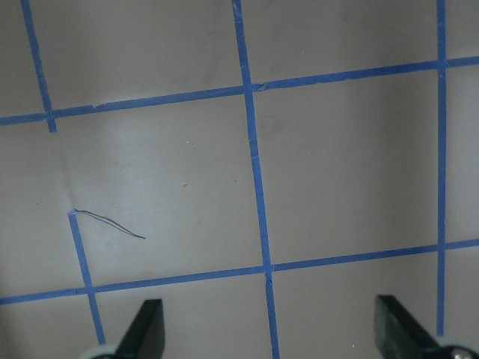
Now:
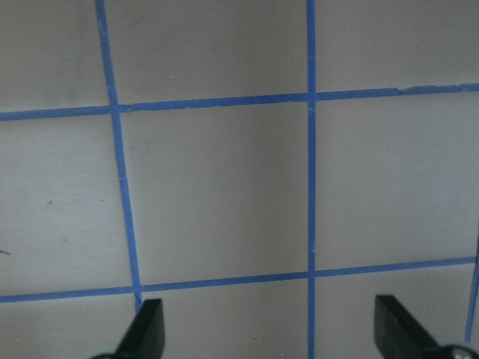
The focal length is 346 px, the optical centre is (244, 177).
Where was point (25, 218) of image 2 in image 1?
[161, 202]
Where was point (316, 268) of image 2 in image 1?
[446, 241]
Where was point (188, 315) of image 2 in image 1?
[317, 294]
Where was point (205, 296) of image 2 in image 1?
[334, 274]
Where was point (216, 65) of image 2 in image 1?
[347, 38]
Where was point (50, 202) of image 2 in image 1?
[185, 185]
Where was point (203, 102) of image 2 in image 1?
[333, 76]
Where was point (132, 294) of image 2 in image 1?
[262, 274]
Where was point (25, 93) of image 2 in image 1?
[164, 79]
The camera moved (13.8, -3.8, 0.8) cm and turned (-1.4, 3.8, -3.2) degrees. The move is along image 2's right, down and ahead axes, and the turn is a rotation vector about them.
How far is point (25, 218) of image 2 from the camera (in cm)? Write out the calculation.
Match in image 1: (161, 202)
Lens distortion: small
With the camera's turn undone = (161, 202) rotated by (1.4, -3.8, 3.2) degrees = (135, 189)
Parallax in x = 135 − 25 = 110 px
Pixels from centre = 135 − 244 = -109 px
Depth = (focal length × move right − pixels from centre × move ahead) / parallax = (346 × 13.8 − (-109) × 0.8) / 110 = (4774.8 − (-87.2)) / 110 = 4862 / 110 = 44.2 cm
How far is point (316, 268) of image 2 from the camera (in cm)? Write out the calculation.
Match in image 1: (446, 241)
Lens distortion: small
With the camera's turn undone = (446, 241) rotated by (1.4, -3.8, 3.2) degrees = (412, 240)
Parallax in x = 412 − 316 = 96 px
Pixels from centre = 412 − 244 = 168 px
Depth = (focal length × move right − pixels from centre × move ahead) / parallax = (346 × 13.8 − 168 × 0.8) / 96 = (4774.8 − 134.4) / 96 = 4640.4 / 96 = 48.3 cm
